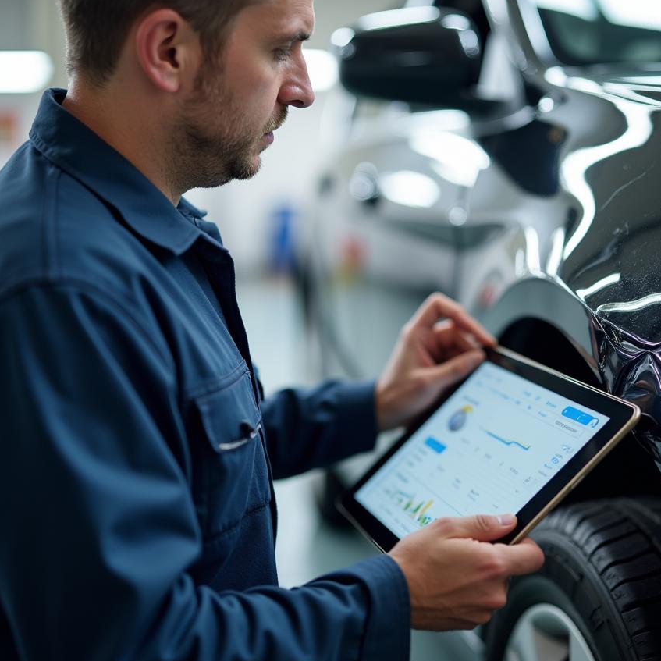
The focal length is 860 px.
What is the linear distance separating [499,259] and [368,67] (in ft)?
1.77

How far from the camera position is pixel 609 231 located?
937 millimetres

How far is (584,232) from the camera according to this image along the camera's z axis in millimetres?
980

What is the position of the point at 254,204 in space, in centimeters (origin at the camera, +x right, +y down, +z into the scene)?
(-74, -122, 824)

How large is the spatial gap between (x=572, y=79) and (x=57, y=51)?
725 centimetres

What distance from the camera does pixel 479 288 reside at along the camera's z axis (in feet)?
4.20

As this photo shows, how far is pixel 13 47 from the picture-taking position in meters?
7.83

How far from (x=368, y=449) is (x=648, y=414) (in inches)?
23.7

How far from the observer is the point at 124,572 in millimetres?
679

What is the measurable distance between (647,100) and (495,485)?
50cm

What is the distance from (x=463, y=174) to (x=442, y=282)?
7.5 inches

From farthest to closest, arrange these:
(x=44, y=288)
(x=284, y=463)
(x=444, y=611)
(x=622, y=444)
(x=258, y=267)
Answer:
(x=258, y=267) → (x=284, y=463) → (x=622, y=444) → (x=444, y=611) → (x=44, y=288)

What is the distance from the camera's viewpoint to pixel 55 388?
693 millimetres

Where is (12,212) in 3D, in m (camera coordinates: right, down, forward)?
(-0.29, -0.11, 0.79)

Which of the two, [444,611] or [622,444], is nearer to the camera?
[444,611]

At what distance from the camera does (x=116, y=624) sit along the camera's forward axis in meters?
0.68

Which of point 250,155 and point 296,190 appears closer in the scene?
point 250,155

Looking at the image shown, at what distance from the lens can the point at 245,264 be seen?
812 centimetres

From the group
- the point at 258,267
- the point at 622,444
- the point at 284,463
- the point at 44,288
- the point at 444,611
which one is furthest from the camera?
the point at 258,267

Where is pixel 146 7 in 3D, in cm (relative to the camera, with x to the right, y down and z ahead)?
(-18, -32, 84)

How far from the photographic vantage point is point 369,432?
53.0 inches

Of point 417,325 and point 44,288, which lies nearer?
point 44,288

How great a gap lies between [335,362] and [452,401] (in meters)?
1.10
